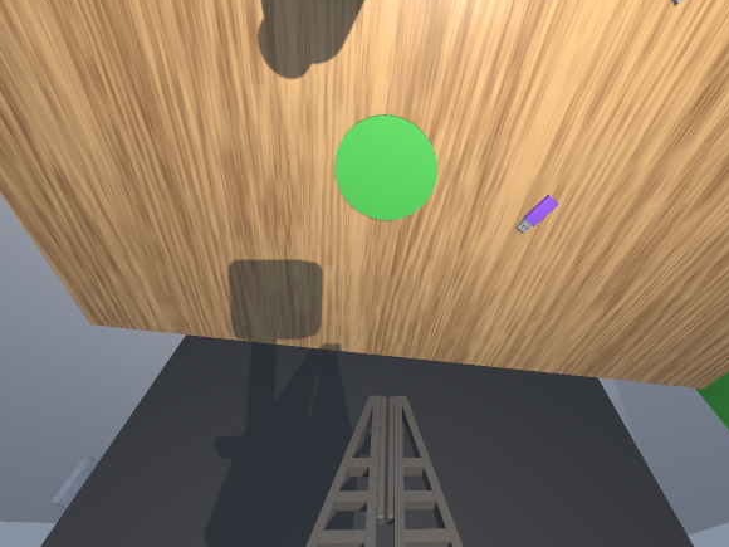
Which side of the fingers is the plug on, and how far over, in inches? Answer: 6.1in right
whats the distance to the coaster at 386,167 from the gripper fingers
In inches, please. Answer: 9.8in
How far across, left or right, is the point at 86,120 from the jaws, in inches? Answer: 10.7in left
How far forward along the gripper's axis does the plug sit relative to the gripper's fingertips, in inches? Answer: 9.7in
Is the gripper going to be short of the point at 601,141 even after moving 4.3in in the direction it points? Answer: yes
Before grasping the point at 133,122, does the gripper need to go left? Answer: yes
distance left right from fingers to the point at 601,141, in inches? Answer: 7.8in right
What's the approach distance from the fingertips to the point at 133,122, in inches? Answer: 10.0in
